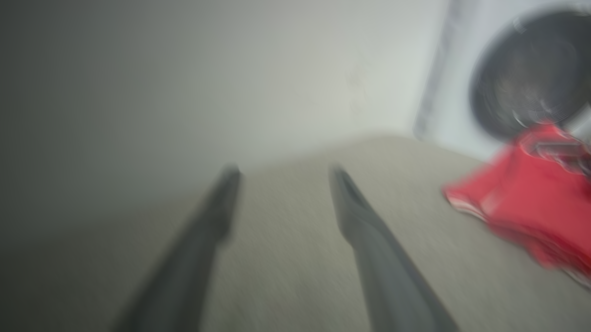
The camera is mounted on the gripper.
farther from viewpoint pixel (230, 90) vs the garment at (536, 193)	Pixel (230, 90).
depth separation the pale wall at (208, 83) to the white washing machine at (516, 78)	0.379 meters.
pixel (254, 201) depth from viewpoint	0.303 meters.
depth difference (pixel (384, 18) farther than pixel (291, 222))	0.411 meters.
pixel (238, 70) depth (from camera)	0.470 meters.
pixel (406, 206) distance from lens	0.291 meters.
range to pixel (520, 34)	0.731 meters.
